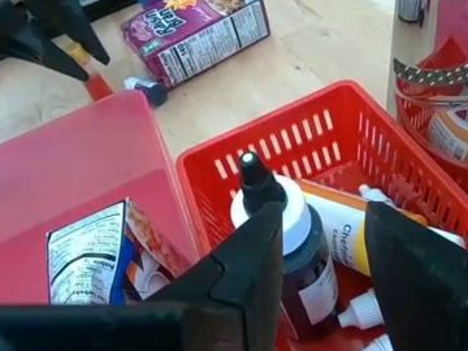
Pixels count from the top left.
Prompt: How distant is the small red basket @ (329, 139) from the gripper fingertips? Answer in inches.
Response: Approximately 5.9 inches

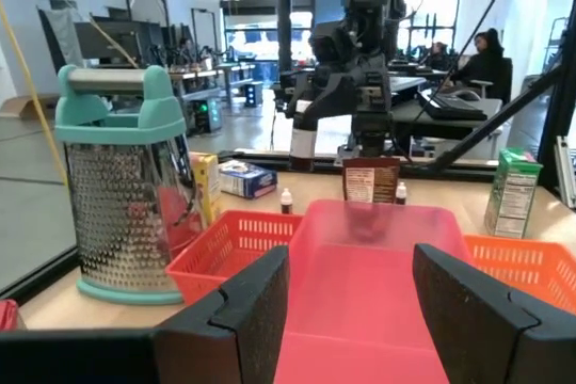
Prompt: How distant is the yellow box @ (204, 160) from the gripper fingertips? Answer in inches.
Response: Approximately 15.7 inches

